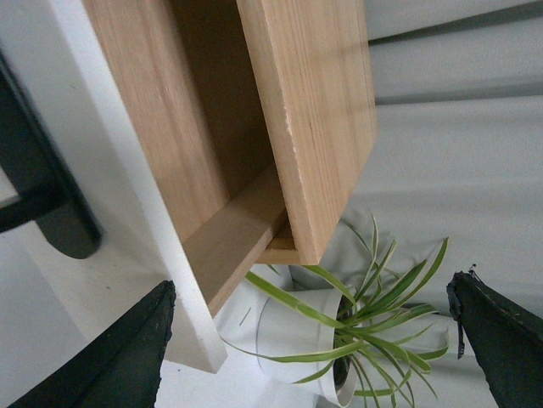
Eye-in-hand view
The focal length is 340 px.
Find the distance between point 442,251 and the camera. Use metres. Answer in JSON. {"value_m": 0.470}
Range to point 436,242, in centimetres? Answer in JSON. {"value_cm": 47.2}
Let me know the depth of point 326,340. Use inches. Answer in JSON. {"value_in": 17.6}
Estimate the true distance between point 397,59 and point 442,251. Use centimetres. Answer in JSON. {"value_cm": 26.4}
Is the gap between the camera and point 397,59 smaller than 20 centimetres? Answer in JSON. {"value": false}
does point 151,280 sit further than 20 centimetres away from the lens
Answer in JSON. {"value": false}
